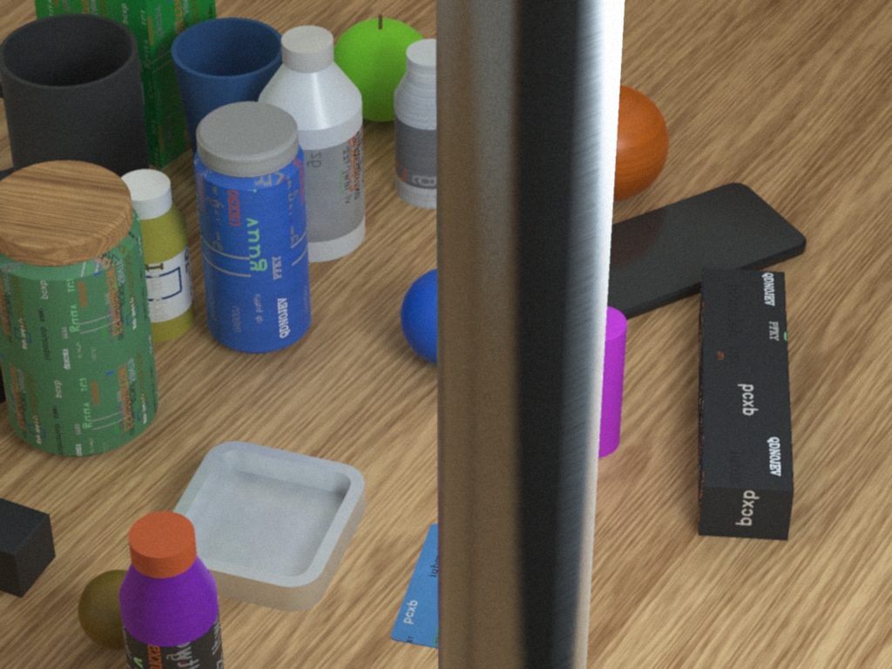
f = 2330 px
[request] What's the spatial distance between the jar near (74, 310) and the box near (744, 406), in cm?
[reply] 35.9
[request] Depth to the jar near (74, 310), please. Measure in cm.
[reply] 120.3
[request] What's the depth to the box near (744, 406), in cm?
[reply] 125.1
